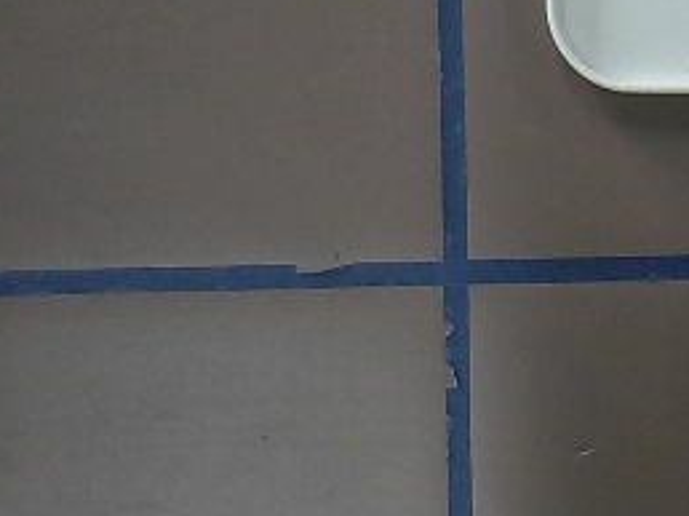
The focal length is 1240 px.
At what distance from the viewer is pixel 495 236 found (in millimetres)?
496

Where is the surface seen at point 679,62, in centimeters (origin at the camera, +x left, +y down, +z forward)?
(-13.2, -7.7, 48.6)

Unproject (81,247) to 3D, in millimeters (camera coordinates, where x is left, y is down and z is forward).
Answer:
(105, -3, 518)

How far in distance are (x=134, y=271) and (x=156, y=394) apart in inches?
1.97

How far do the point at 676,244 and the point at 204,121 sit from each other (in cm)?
19.5

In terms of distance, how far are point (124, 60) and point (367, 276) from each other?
0.129 metres

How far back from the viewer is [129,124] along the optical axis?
1.697 ft

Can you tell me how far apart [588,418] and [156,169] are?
20.0 cm

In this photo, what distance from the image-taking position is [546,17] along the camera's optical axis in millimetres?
497

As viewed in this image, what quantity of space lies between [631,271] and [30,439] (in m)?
0.252

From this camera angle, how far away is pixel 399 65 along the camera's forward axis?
50.4 centimetres

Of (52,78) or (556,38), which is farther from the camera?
(52,78)

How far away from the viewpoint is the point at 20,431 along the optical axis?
51.7 cm

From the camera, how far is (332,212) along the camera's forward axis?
50.5 centimetres

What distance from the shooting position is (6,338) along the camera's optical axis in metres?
0.520

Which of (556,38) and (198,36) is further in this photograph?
(198,36)

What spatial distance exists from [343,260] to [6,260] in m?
0.135

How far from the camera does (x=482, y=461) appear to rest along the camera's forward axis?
492 millimetres

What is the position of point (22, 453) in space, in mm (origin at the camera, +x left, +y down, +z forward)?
(130, 80, 517)

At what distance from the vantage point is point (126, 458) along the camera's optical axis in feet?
1.677
